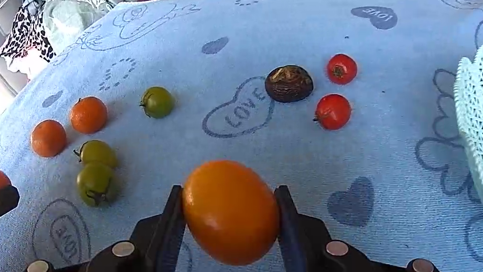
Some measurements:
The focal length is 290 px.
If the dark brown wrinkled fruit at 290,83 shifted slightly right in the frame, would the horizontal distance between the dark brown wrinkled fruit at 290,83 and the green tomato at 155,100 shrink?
No.

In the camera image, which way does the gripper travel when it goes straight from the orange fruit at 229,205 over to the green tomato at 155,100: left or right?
Left.

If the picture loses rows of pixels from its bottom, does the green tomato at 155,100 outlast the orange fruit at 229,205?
Yes.

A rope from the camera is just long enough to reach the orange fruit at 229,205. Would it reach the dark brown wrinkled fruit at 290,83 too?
No.

